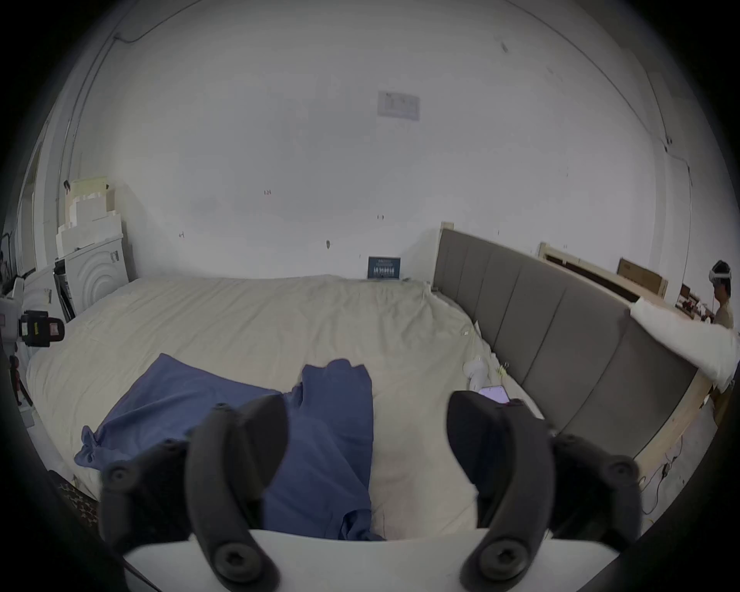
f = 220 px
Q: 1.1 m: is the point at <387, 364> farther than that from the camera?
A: no
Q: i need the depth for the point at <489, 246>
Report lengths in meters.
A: approx. 0.63 m
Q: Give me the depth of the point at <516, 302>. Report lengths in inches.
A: approx. 19 in
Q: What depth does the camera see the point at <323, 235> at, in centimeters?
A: approx. 111 cm
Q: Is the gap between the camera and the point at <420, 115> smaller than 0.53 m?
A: no
